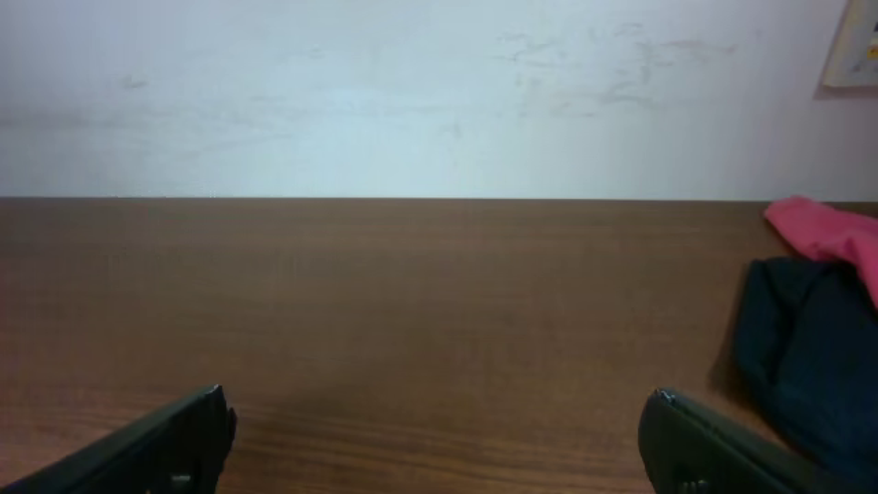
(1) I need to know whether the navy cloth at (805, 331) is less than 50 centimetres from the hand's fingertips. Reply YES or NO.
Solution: YES.
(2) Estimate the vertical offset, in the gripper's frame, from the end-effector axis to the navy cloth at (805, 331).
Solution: 11.7 centimetres down.
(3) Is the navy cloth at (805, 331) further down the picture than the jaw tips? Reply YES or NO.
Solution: NO.
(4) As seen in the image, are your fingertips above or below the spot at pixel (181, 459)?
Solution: Above.
